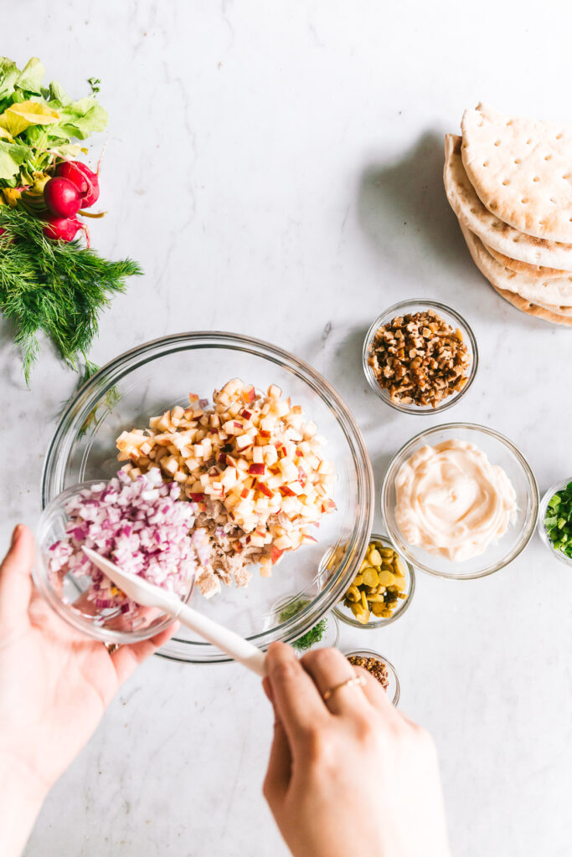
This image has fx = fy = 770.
Let's figure out how wide the bowl of chopped nuts at column 420, row 356 is.
=> Probably around 95 millimetres.
Ignore everything else; how wide is the small glass bowl at column 76, row 587?
=> Approximately 101 millimetres.
In this image, which is closer: the bowl of chopped nuts at column 420, row 356 or the white spoon at column 182, row 614?
=> The white spoon is the nearer one.
What depth does the camera see the small glass bowl at column 76, row 587 at?
=> I'd say 513 millimetres.
